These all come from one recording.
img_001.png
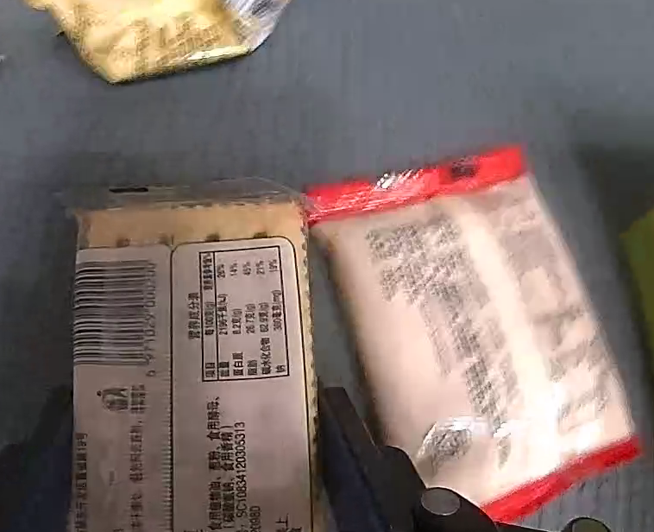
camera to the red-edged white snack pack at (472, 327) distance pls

12.3 cm

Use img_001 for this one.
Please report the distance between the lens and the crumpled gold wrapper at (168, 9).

15.2 cm

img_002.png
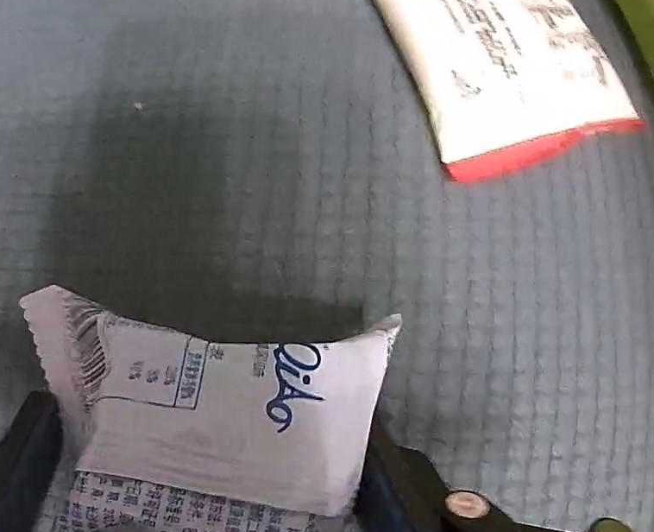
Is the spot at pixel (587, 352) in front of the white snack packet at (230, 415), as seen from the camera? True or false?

false

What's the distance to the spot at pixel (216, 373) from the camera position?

8.5 cm

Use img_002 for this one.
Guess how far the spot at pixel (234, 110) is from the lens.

14.0 cm

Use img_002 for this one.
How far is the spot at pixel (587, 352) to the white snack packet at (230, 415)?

9.1 cm

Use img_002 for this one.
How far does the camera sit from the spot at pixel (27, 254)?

12.6 cm

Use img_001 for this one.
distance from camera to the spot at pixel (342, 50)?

17.9 cm

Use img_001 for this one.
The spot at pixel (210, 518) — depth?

9.5 cm

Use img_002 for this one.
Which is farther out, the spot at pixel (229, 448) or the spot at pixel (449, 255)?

the spot at pixel (449, 255)

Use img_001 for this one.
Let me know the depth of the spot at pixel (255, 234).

11.8 cm

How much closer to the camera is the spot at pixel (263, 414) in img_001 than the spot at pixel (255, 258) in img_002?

2.5 cm

